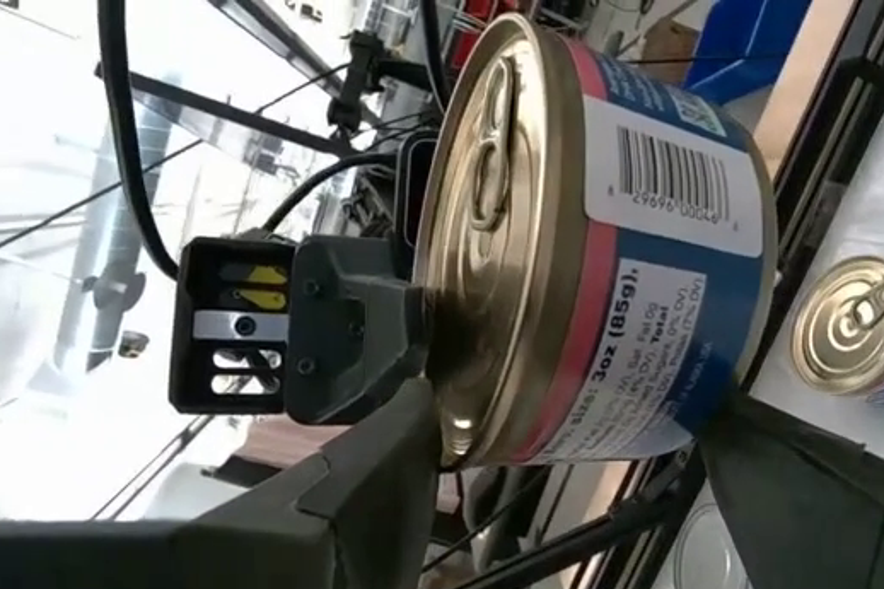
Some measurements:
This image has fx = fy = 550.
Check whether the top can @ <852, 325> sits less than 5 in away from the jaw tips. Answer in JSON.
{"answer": false}

